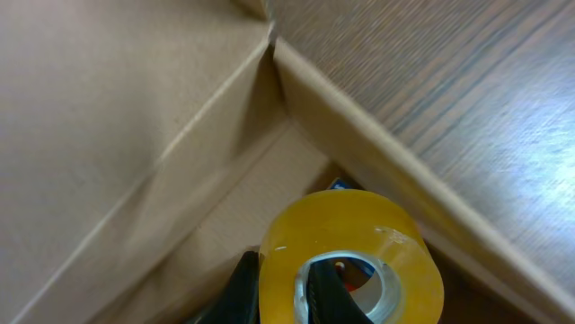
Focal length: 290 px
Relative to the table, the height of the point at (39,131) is 3.7 inches.
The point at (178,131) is 3.8 inches above the table.
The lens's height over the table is 6.8 inches.
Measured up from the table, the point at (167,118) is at 3.8 inches.
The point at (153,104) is 3.8 inches above the table.
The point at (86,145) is 3.8 inches above the table.
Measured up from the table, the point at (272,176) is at 0.0 inches.
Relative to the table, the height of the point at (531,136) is 0.0 inches.
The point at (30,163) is 3.7 inches above the table.
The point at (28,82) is 3.6 inches above the table.
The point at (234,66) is 3.9 inches above the table.
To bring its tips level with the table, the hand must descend 3.0 inches.
